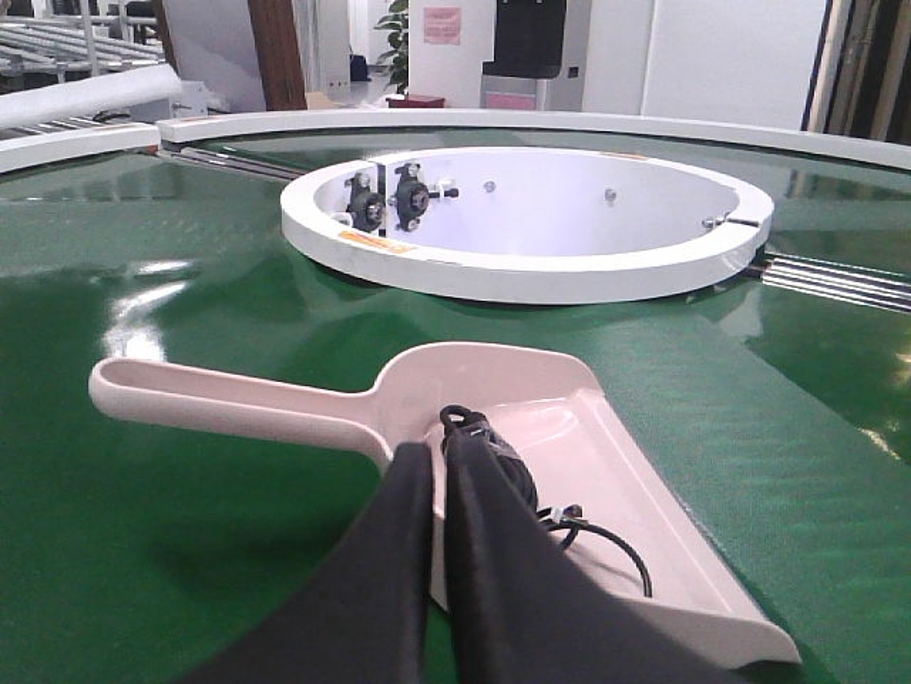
<question>Which is nearer the gripper: the handle, or the green conveyor?</question>
<answer>the handle</answer>
